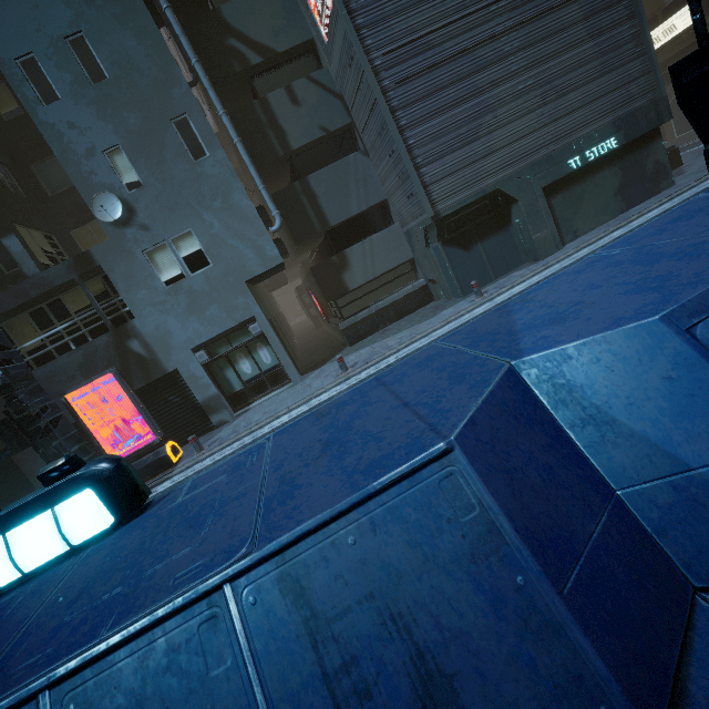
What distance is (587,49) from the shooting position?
1141cm

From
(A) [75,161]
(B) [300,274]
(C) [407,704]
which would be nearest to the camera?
(C) [407,704]

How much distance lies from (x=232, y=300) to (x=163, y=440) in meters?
5.46

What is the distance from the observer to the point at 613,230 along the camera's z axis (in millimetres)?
11406

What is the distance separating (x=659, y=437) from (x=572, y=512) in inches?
18.0

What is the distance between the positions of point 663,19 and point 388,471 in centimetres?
4168

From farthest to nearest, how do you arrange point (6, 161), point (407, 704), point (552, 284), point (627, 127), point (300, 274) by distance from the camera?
point (300, 274) → point (6, 161) → point (627, 127) → point (552, 284) → point (407, 704)

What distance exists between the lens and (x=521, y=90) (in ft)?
36.8

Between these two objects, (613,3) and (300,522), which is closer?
(300,522)

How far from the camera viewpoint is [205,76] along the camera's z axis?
11.1 meters

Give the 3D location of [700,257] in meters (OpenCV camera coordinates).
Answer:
(1.66, -0.46, 1.70)

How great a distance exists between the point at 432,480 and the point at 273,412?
1008 centimetres

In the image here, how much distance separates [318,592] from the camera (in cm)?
117

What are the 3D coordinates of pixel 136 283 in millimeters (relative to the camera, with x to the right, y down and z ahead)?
(-7043, -2312, 11469)

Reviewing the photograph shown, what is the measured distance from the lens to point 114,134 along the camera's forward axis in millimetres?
10789

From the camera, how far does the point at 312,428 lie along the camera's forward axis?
2.11 metres

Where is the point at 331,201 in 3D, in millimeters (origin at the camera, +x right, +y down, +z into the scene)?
(-870, -5877, 13578)

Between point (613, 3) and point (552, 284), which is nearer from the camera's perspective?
point (552, 284)

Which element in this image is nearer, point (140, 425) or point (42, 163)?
point (140, 425)

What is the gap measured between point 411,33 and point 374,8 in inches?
48.3

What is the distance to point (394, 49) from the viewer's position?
10500 mm

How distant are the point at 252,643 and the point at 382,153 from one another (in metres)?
13.8

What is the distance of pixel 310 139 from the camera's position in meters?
13.1
